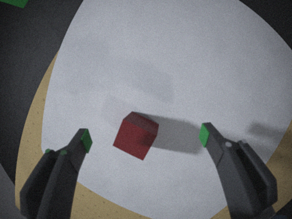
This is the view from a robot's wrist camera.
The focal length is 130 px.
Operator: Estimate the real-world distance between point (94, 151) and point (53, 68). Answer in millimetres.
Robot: 140 mm
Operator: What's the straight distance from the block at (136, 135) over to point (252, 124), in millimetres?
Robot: 149 mm
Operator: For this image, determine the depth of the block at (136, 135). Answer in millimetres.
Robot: 122 mm
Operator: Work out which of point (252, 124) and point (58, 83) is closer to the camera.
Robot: point (252, 124)
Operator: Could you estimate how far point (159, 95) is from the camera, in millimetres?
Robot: 144 mm
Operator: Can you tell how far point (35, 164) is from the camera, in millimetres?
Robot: 224 mm
